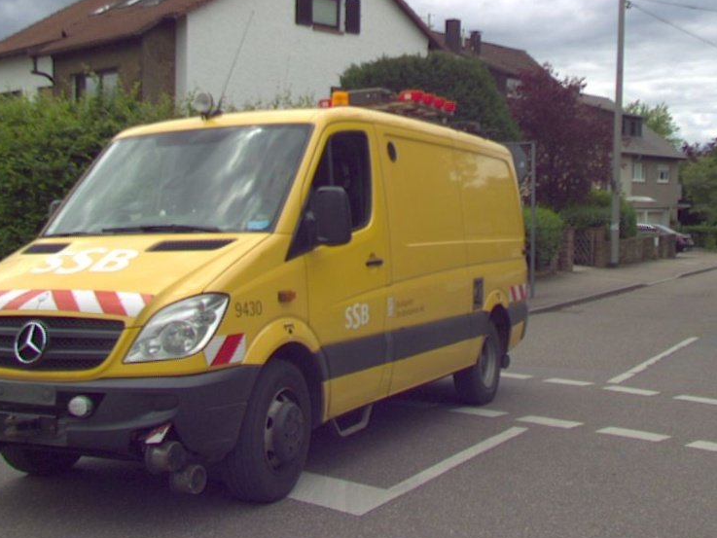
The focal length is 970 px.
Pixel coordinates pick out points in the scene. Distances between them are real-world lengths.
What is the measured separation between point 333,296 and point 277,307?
627 millimetres

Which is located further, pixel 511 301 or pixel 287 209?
pixel 511 301

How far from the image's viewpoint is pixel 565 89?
110 ft

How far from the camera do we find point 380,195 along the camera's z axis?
6518mm

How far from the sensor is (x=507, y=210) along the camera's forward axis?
905cm

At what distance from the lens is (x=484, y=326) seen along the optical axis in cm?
812

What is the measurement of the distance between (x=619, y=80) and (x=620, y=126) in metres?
1.49

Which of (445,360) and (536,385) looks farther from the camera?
(536,385)

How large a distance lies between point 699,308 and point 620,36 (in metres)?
13.4

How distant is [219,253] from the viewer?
5.05m

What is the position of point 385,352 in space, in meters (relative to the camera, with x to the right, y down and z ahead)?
(0.18, 0.54, 6.53)

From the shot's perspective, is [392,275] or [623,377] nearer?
[392,275]

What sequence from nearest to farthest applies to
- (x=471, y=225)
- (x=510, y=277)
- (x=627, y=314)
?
(x=471, y=225)
(x=510, y=277)
(x=627, y=314)

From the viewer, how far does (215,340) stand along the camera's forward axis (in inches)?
199

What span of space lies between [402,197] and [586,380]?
4.64 m

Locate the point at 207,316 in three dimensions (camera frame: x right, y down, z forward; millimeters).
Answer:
(-772, 237, 5010)

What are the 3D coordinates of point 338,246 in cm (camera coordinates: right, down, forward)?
(-11, -13, 567)

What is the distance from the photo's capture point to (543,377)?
421 inches

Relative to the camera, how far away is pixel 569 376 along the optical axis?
10764mm

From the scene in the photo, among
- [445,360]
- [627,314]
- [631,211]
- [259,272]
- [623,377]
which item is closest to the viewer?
[259,272]

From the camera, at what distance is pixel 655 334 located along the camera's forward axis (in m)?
15.7

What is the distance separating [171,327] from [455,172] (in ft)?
11.9

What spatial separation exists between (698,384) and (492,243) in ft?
10.9
